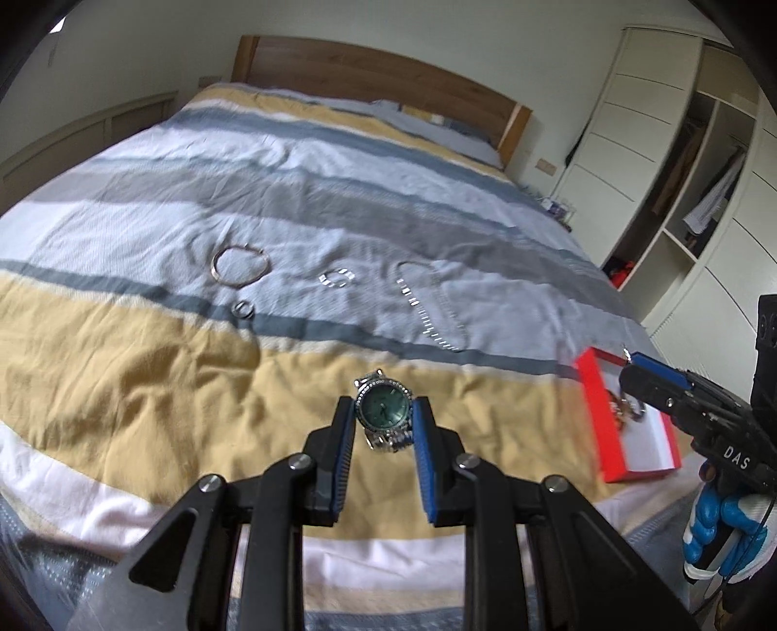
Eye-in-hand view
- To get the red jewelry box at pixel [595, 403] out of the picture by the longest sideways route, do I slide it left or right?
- Left.
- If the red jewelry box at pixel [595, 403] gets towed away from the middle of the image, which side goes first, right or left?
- Right.
